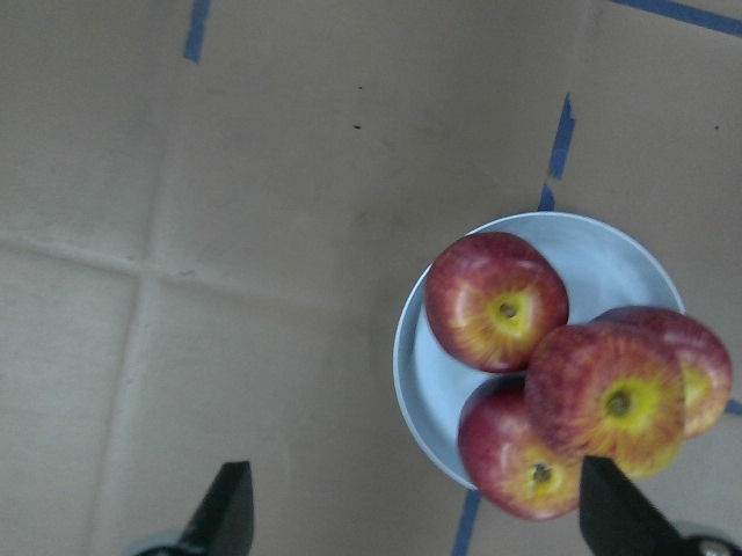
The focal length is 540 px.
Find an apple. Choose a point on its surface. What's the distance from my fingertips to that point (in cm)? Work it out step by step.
Where the fingertips would meet: at (413, 473), depth ≈ 16.0 cm
Apple: at (495, 295), depth ≈ 27.1 cm
Ahead = object depth - fingertip depth = 27.1 - 16.0 = 11.1 cm
Right of the fingertips ≈ 5.0 cm
Down from the fingertips ≈ -5.0 cm
Straight-line distance = sqrt(ahead^2 + right^2 + down^2) = sqrt(11.1^2 + 5.0^2 + (-5.0)^2) = 13.2 cm
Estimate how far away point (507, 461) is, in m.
0.285
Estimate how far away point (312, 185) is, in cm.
33.5
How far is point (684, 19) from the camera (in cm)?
33.0
